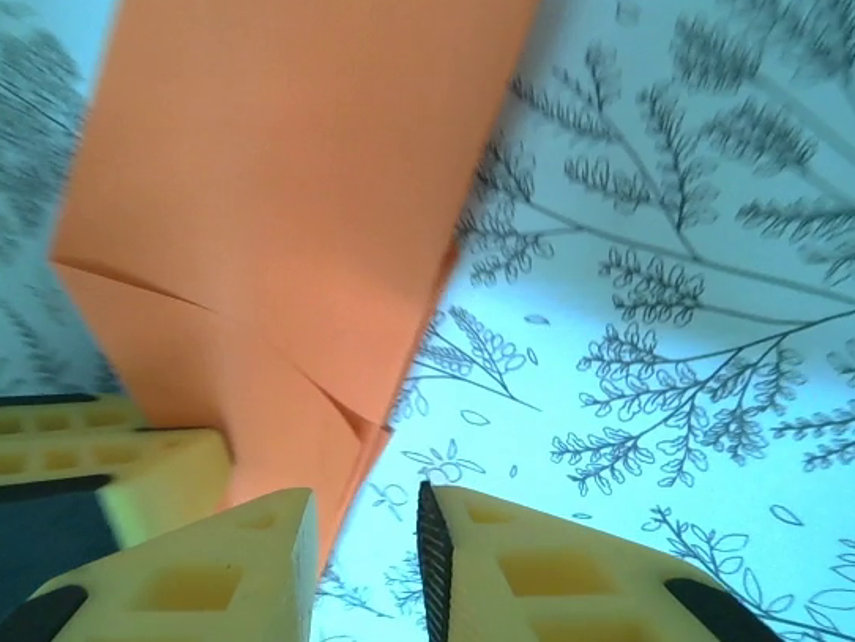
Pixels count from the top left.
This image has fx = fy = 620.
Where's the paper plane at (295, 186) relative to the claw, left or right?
left
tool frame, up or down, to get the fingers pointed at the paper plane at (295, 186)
up
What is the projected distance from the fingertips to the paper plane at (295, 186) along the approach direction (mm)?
65 millimetres
